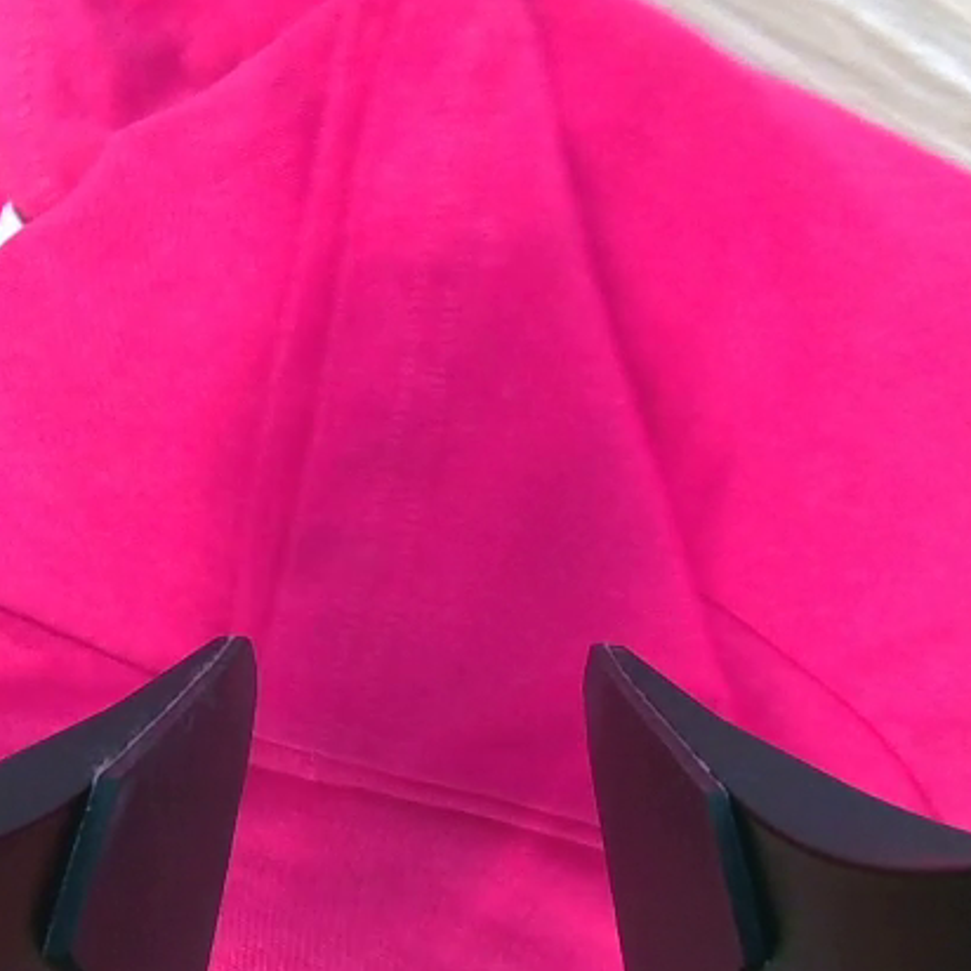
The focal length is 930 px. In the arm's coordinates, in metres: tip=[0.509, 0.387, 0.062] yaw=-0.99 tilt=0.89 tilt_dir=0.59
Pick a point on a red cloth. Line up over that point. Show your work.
Red cloth: at (434, 340)
Going straight down, the gripper lands at: (415, 653)
Gap right in the picture: about 0.003 m
Gap up in the picture: about 0.055 m
Picture right, in the arm's axes = (cos(yaw), sin(yaw)) = (cos(-0.99), sin(-0.99)) = (0.549, -0.836)
Picture up, in the arm's axes = (-sin(yaw), cos(yaw)) = (0.836, 0.549)
Move = gap right * picture right + gap up * picture up = 0.003 * (0.549, -0.836) + 0.055 * (0.836, 0.549) = (0.048, 0.028) m
Goal = tip + move = (0.509, 0.387) + (0.048, 0.028) = (0.557, 0.415) m
Length of the move = sqrt(0.048^2 + 0.028^2) = 0.056 m
Already lined up (within 0.02 m)? 0.056 >= 0.02, so no
